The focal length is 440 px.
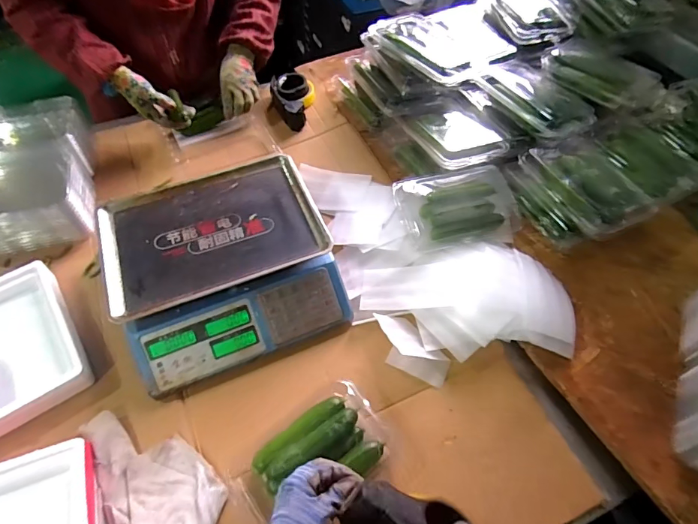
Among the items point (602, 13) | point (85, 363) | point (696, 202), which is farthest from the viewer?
point (602, 13)

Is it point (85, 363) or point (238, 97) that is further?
point (238, 97)

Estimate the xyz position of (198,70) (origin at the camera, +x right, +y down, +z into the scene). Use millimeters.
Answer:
(-352, -447, 1030)

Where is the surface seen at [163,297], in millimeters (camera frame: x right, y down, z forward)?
(-272, 52, 646)

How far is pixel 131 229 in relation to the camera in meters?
0.722

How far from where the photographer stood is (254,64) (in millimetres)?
1010

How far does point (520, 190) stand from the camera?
828mm

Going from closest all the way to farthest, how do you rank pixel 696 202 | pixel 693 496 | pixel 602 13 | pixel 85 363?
pixel 693 496 < pixel 85 363 < pixel 696 202 < pixel 602 13

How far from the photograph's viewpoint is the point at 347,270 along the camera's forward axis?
2.510 feet

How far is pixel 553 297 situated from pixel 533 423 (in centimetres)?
19.0

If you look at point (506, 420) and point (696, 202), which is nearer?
point (506, 420)

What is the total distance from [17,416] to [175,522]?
27.7 centimetres

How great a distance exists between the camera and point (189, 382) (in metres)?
0.662

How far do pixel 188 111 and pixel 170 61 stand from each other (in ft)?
0.689

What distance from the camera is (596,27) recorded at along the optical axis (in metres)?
0.944

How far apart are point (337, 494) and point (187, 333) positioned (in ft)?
1.061

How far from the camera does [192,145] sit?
987mm

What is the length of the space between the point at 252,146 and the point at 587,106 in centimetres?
69.6

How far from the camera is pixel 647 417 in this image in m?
0.619

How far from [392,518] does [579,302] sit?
1.566 feet

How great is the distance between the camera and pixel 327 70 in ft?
3.669

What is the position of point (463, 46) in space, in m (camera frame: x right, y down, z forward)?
(0.237, -0.447, 0.912)
